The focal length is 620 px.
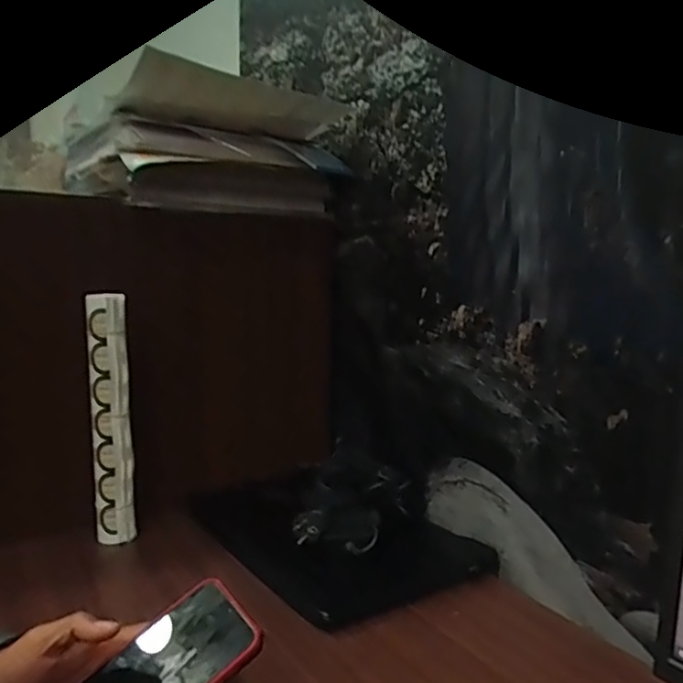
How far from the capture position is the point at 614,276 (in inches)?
24.14

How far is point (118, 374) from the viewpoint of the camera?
808 mm

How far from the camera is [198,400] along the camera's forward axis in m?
0.94

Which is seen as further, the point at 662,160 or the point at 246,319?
the point at 246,319

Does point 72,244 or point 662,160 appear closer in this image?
point 662,160

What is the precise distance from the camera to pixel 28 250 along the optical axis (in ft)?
2.14

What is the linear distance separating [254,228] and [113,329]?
0.29 meters

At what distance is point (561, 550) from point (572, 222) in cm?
36.1

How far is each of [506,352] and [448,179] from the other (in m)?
0.24

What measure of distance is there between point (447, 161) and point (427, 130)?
5.5 cm

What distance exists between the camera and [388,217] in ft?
3.01

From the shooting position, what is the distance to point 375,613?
0.64 metres

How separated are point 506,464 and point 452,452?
0.10 metres

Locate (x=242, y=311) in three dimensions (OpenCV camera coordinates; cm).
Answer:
(-16.0, -4.8, 99.2)

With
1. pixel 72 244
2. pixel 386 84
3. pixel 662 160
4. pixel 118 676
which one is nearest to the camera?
pixel 118 676

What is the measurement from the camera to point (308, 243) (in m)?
1.05

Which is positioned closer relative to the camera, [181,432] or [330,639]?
[330,639]

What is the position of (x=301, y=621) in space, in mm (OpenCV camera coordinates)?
(-41, 290, 639)

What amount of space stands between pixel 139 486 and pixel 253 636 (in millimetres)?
440

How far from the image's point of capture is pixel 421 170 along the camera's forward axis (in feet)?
2.78

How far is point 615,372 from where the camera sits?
62.2 cm

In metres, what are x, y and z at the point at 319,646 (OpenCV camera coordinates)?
(-0.022, 0.298, 0.600)

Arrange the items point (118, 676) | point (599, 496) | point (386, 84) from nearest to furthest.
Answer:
point (118, 676) → point (599, 496) → point (386, 84)
